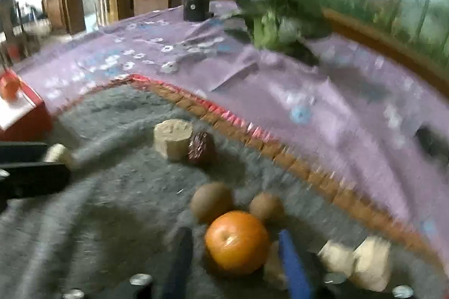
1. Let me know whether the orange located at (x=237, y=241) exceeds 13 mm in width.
yes
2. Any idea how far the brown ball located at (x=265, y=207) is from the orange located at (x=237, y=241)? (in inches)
1.2
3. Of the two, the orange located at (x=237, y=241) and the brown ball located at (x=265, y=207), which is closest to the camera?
orange
